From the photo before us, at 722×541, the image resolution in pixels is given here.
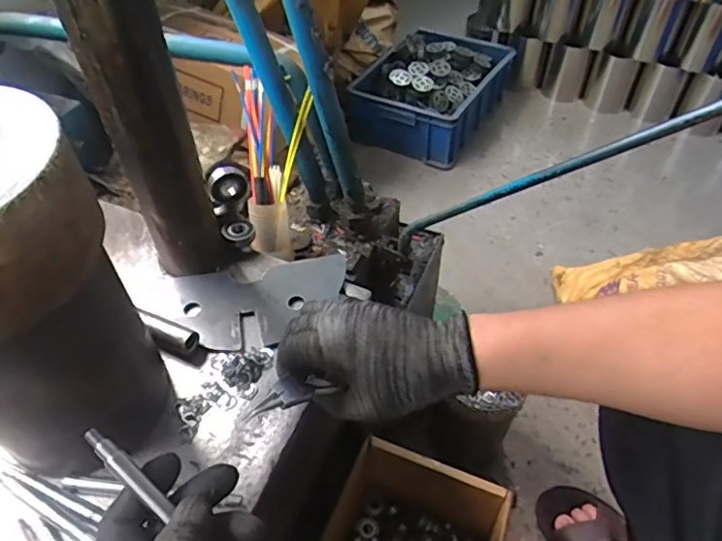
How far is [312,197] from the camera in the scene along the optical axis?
70.8 centimetres

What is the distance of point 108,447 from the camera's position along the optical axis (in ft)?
1.048

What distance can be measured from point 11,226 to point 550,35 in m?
1.682

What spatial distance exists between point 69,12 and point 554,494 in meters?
0.844

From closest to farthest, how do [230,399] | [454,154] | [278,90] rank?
[230,399]
[278,90]
[454,154]

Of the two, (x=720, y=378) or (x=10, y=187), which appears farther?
(x=720, y=378)

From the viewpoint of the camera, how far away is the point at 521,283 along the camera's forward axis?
3.787ft

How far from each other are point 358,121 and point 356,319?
106.7cm

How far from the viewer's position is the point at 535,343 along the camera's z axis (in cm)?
40.4

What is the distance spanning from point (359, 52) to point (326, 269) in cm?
108.7

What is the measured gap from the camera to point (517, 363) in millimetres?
404

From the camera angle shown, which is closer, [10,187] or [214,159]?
[10,187]

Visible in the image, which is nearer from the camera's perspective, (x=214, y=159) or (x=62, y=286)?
(x=62, y=286)

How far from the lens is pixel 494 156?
1.451m

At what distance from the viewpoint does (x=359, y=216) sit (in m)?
0.695

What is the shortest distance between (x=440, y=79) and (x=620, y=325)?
3.750ft

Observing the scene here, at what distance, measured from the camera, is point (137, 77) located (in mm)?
405

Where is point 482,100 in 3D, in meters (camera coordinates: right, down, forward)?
(0.330, -0.461, 1.498)

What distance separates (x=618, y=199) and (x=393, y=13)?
0.808 m

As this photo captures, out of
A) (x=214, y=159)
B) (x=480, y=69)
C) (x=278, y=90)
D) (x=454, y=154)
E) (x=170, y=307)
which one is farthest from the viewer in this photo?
(x=480, y=69)

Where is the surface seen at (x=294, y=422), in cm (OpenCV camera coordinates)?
(-5.4, 12.4, 45.0)

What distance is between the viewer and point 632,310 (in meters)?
0.396

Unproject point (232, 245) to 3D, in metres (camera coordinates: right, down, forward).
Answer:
(-0.134, -0.026, 0.575)
